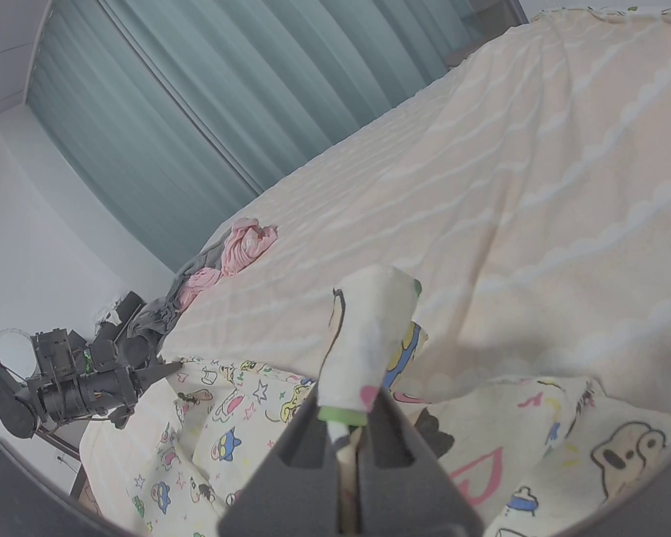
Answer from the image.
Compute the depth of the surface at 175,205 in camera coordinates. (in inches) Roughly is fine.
73
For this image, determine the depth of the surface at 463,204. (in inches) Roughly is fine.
11
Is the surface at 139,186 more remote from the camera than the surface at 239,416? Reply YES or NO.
YES
